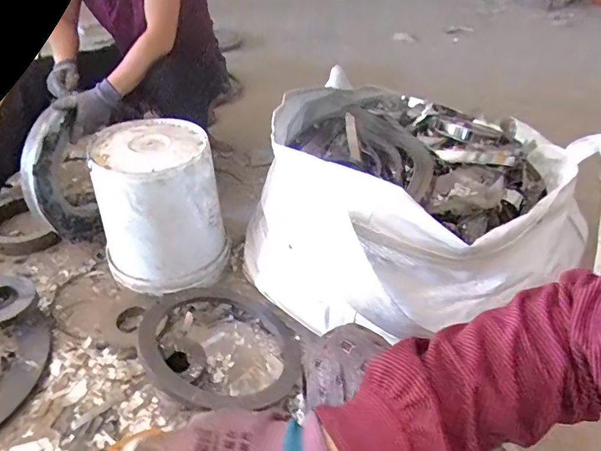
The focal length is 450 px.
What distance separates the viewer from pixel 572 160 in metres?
0.95

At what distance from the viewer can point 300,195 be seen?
2.952 feet

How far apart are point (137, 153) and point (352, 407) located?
33.80 inches

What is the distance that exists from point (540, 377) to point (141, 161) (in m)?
0.88

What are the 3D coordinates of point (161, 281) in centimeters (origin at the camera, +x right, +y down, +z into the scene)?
(-34.0, 13.7, 110.7)

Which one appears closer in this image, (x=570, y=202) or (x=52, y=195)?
(x=570, y=202)

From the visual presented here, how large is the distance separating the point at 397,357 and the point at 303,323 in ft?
2.58

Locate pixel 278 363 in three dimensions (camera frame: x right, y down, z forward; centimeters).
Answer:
(-5.0, 31.1, 102.1)

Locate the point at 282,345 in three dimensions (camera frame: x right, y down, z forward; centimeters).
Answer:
(-4.2, 27.8, 105.2)

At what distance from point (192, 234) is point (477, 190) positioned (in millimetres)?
653

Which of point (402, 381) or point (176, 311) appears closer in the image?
point (402, 381)

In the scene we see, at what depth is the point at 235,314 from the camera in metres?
1.12

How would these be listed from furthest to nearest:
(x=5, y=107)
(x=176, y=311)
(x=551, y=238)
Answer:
(x=5, y=107) → (x=176, y=311) → (x=551, y=238)

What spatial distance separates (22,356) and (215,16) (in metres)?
2.10

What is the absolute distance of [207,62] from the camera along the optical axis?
1472 mm

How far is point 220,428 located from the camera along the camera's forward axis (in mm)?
270

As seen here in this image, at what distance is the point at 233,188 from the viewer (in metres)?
1.67

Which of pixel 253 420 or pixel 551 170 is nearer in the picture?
pixel 253 420

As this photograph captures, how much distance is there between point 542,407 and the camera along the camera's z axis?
0.951 ft

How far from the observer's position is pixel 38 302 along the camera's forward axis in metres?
1.13

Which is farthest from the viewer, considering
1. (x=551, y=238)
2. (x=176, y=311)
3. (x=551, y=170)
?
(x=176, y=311)

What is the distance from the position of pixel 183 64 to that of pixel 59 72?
1.260 feet

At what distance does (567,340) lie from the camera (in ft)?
0.94
